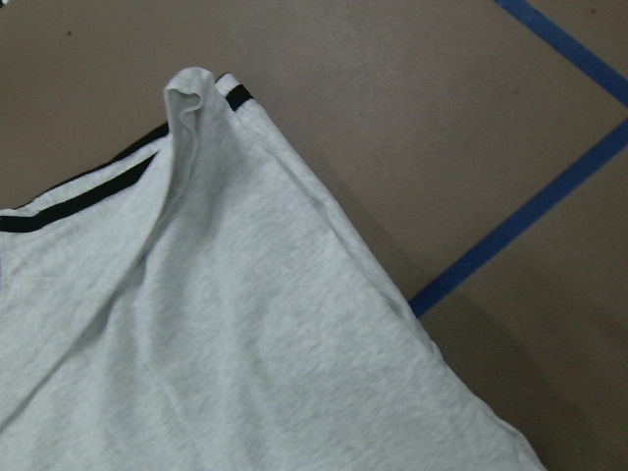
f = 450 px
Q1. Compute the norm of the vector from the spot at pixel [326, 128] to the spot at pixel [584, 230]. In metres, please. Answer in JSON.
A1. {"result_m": 0.147}

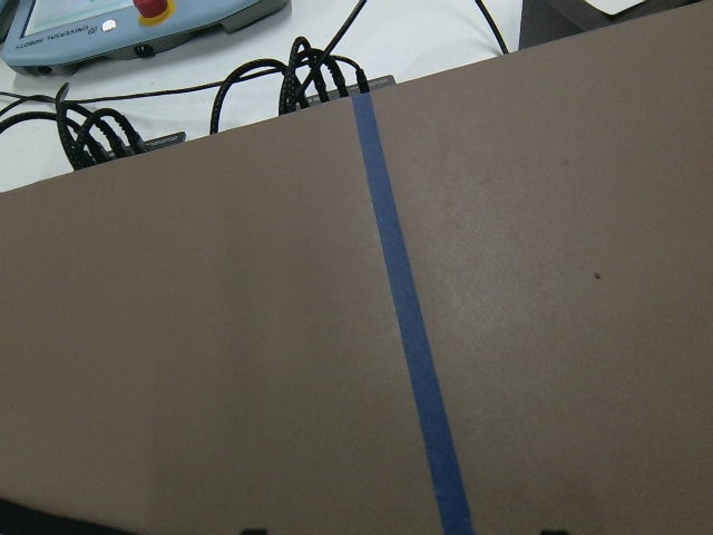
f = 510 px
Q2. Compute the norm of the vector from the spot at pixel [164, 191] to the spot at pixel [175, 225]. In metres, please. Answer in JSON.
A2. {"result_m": 0.026}

